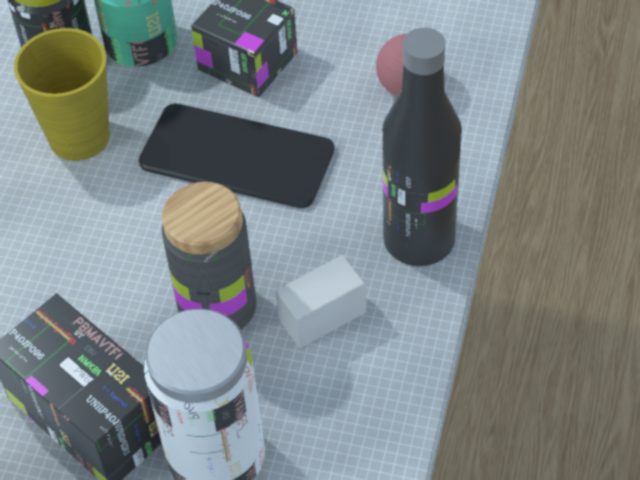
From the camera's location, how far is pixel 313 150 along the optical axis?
4.233 feet

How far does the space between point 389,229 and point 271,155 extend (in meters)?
0.143

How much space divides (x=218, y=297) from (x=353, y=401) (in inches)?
5.16

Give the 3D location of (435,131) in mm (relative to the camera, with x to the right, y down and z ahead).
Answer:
(85, -80, 1101)

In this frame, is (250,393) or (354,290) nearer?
(250,393)

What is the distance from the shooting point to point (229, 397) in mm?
1004

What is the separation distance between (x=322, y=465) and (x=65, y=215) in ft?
1.063

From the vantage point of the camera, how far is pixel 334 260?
117.9cm

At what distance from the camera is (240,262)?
3.689 ft

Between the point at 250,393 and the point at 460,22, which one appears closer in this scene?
the point at 250,393

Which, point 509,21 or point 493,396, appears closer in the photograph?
point 509,21

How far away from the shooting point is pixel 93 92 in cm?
123.7

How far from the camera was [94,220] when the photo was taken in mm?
1265

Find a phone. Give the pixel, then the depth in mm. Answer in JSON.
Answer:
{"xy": [238, 155], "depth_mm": 1290}

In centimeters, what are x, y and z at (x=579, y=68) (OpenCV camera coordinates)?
(41.0, -27.1, 237.0)

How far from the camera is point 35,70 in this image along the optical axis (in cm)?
127.4

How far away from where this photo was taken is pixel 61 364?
109.5cm
